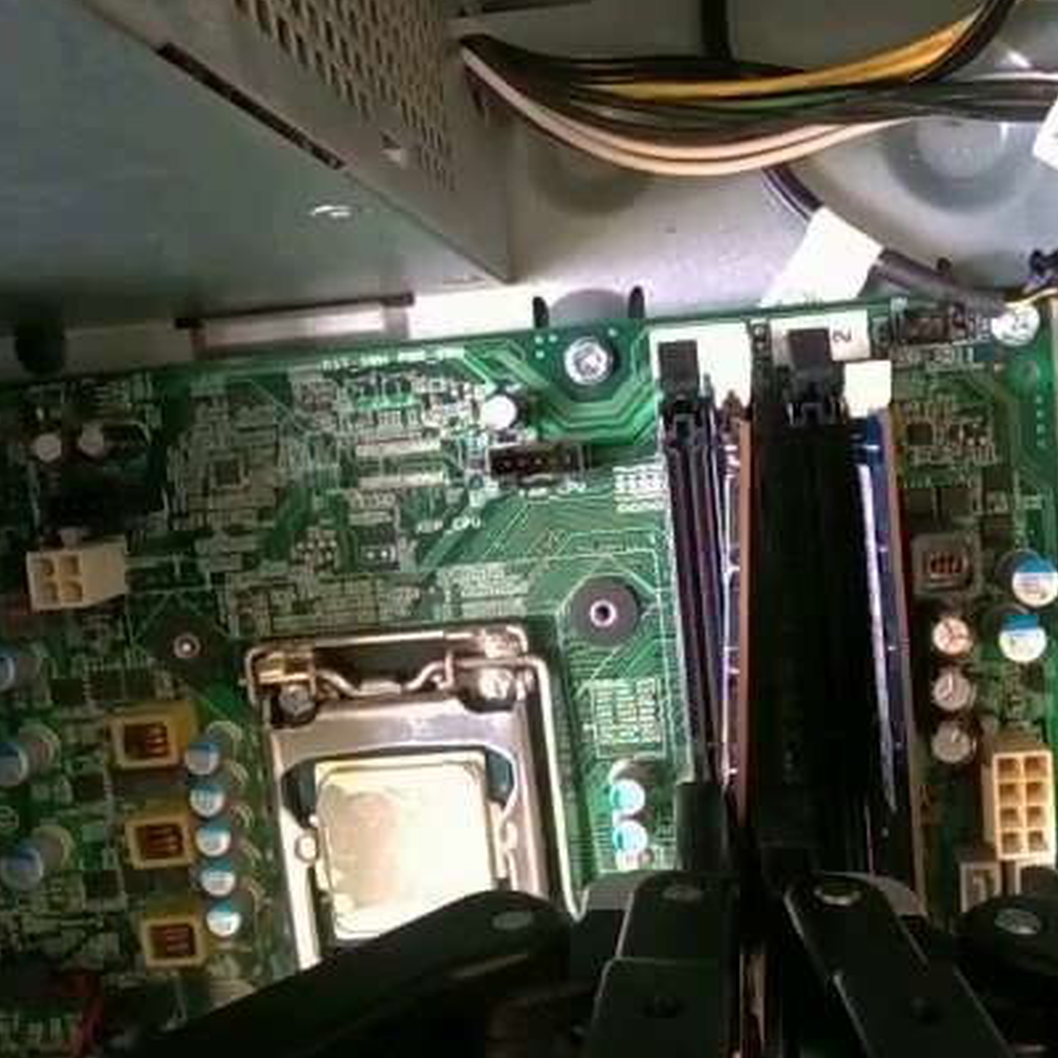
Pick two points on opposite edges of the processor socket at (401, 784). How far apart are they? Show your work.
Physical span ≈ 5.0 cm
Opposite edges: (277, 807), (556, 756)
Apparent span = √((556 − 277)² + (807 − 756)²) = 284 px
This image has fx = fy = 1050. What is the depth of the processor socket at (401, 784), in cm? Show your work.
Distance from the camera = focal length × physical span / apparent span = 1050 × 5.0 / 284 = 18.5 cm
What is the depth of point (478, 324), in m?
0.19
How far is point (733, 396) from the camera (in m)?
0.16
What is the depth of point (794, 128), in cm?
17.6
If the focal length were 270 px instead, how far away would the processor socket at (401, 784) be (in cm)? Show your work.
Distance from the camera = focal length × physical span / apparent span = 270 × 5.0 / 284 = 4.8 cm
